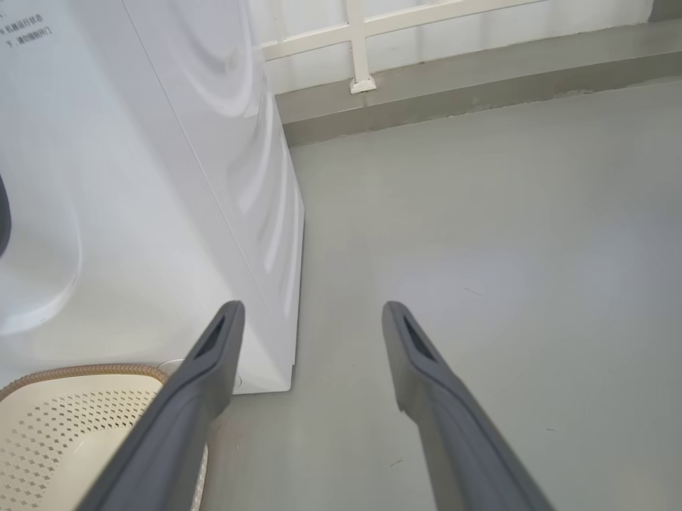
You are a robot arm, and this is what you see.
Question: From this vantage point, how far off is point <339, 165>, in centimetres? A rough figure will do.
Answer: 96 centimetres

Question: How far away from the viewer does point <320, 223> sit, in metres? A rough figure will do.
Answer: 0.78 metres

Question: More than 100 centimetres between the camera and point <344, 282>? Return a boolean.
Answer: false

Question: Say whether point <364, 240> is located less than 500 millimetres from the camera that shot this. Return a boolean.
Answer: false

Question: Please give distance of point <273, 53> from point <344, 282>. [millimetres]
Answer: 776 millimetres

